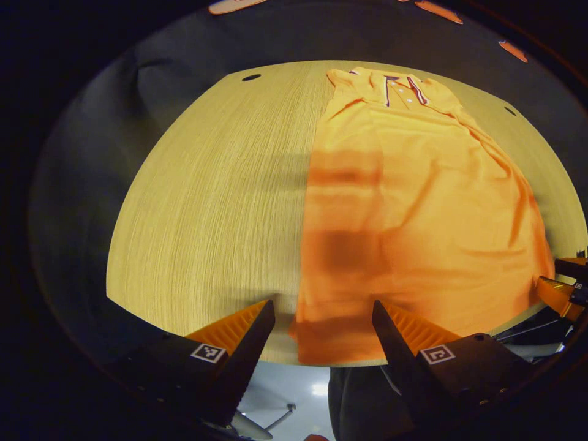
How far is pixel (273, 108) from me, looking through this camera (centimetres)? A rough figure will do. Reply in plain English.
28 centimeters or so.
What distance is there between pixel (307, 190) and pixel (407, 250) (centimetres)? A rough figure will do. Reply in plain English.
Best guess: 11 centimeters.
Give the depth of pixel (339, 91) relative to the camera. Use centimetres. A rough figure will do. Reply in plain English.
I'd say 26 centimeters.
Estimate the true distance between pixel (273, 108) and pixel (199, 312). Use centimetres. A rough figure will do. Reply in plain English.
It's about 35 centimeters.
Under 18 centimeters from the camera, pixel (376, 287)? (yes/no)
Yes
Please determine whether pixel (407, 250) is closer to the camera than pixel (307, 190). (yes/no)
Yes
